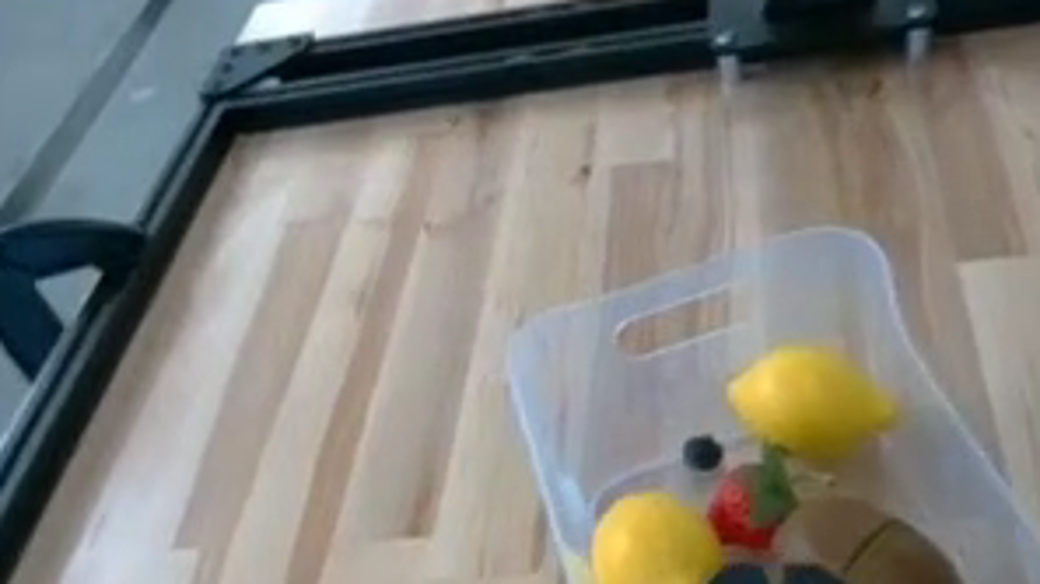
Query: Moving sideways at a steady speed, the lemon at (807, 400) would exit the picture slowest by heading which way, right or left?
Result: left
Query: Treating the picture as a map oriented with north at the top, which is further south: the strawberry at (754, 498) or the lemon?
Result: the strawberry
